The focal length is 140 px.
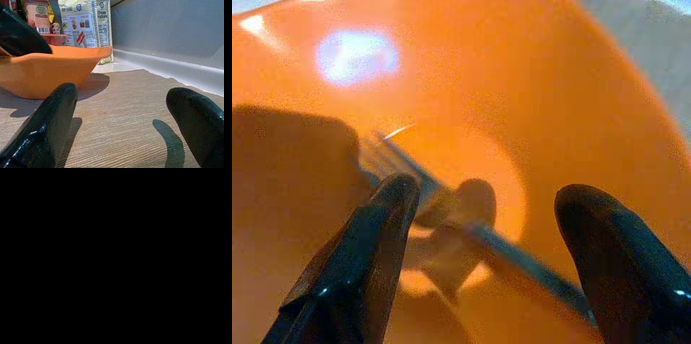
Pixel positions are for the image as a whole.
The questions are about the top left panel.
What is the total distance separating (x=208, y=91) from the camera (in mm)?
210

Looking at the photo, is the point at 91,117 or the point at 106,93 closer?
the point at 91,117

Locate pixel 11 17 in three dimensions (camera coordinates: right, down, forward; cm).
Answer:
(-8.3, -5.4, 11.6)

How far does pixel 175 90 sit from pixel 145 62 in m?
0.28

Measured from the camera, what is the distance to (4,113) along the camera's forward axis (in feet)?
0.49

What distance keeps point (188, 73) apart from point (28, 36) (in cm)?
24.6

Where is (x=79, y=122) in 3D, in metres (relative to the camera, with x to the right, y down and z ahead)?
(-0.031, 0.038, 0.134)

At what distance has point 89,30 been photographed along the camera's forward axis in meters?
0.38

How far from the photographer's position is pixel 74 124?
0.429 feet

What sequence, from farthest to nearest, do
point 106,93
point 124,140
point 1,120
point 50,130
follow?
point 106,93
point 1,120
point 124,140
point 50,130

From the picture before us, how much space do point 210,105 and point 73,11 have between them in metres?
0.41

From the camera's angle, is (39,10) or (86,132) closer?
(86,132)

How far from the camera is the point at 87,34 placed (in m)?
0.39

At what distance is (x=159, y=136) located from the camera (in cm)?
11.7

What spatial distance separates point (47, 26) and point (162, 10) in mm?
273

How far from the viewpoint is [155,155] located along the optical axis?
0.329 ft

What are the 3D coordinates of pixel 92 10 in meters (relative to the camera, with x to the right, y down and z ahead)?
(-0.049, -0.184, 0.358)

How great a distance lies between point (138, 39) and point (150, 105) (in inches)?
11.17

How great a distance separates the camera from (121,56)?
49.2cm

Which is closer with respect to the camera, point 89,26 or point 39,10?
point 39,10

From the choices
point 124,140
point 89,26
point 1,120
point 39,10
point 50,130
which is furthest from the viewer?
point 89,26

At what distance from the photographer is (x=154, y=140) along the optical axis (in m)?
0.11

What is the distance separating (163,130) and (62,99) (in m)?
0.09
